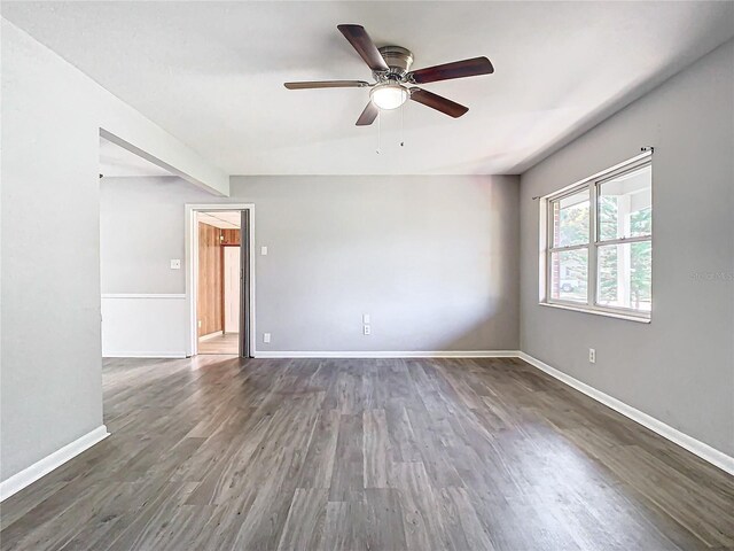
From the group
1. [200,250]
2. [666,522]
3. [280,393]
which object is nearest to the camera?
[666,522]

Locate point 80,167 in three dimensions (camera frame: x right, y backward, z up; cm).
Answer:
(-182, -248, 69)

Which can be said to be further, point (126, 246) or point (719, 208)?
point (126, 246)

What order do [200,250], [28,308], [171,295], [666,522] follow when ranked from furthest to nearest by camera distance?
[200,250] > [171,295] > [28,308] > [666,522]

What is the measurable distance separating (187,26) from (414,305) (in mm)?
3927

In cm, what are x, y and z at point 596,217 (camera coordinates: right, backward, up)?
(217, -367, 55)

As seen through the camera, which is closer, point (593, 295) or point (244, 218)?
point (593, 295)

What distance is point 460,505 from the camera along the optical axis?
6.14 feet

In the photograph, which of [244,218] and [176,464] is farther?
[244,218]

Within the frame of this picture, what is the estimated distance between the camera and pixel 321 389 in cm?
379

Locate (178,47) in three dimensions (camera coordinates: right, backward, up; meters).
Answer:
(-1.09, -2.26, 1.32)

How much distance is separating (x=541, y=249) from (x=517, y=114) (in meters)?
1.98

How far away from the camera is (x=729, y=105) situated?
7.25 feet

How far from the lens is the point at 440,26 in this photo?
6.83ft

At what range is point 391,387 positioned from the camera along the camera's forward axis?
12.7ft

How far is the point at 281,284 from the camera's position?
17.1ft

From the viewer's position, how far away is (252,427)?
9.32 feet

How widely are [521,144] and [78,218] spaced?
12.5 ft

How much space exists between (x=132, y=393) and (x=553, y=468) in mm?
3589

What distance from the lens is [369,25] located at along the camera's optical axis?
81.8 inches

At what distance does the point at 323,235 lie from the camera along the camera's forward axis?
5.20 meters

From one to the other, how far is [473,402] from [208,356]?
3621 mm

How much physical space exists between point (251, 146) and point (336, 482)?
10.7 ft
